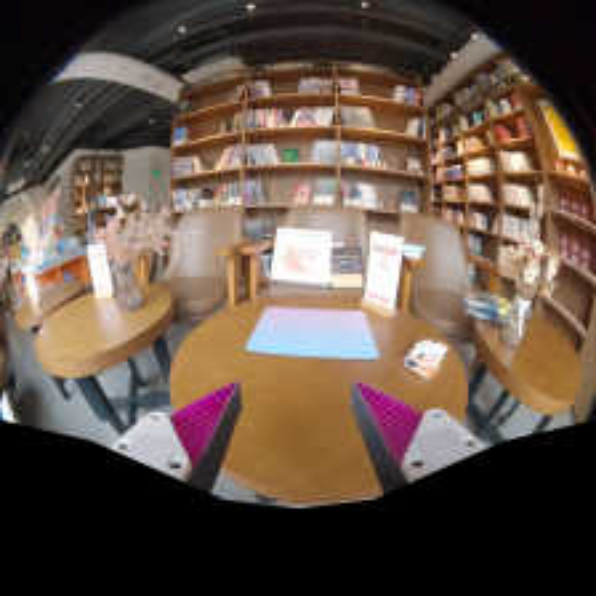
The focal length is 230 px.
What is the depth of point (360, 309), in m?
0.627
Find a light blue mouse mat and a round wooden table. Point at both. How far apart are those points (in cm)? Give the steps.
Light blue mouse mat: at (315, 333), depth ≈ 50.8 cm
Round wooden table: at (267, 400), depth ≈ 32.5 cm
Gap across the image ≈ 11.2 cm
Depth gap = 50.8 − 32.5 = 18.3 cm
Straight-line distance = √(gap across the image² + depth gap²) = √(11.2² + 18.3²) = 21.5 cm
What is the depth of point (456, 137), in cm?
200.5
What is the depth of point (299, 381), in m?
0.367
